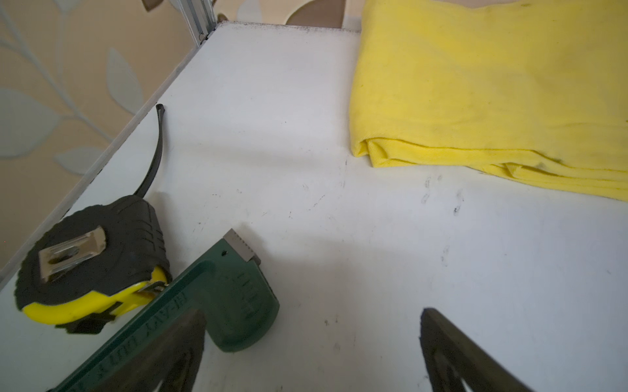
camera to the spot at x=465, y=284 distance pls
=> 145 mm
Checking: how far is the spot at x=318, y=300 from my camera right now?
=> 143 mm
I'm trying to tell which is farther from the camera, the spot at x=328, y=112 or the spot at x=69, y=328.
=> The spot at x=328, y=112
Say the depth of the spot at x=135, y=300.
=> 131 mm
